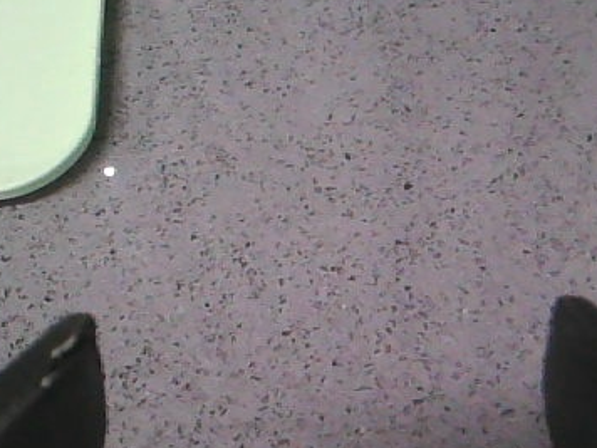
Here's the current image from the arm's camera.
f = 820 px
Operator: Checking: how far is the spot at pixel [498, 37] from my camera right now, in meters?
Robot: 0.347 meters from the camera.
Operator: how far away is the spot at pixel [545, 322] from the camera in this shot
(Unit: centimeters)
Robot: I'd estimate 28.4 centimeters.
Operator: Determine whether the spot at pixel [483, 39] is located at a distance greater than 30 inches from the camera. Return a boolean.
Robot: false
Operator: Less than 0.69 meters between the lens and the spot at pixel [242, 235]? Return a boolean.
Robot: true
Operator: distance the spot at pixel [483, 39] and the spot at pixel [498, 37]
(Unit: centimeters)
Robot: approx 0.7 centimeters
